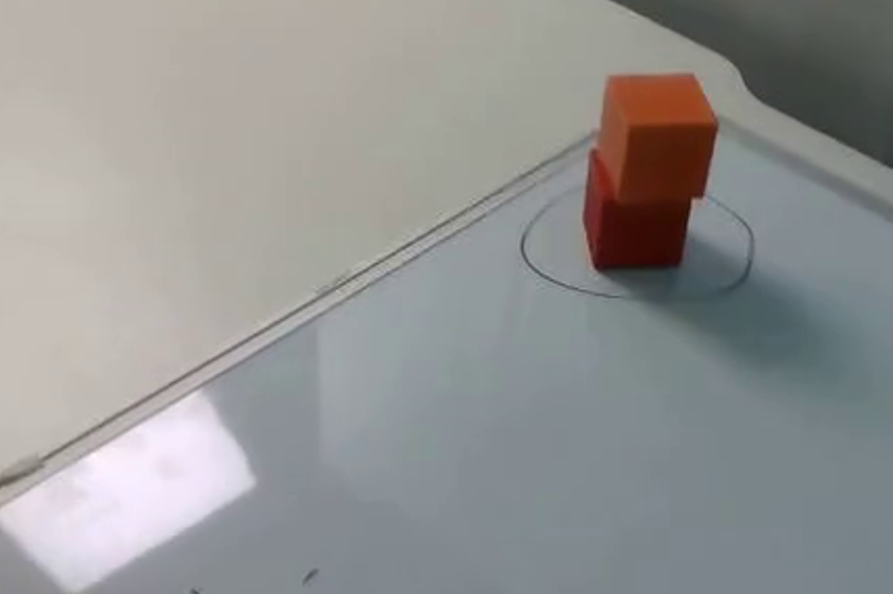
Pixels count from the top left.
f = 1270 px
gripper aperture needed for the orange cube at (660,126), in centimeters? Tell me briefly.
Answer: The orange cube at (660,126) is roughly 6.4 cm across.
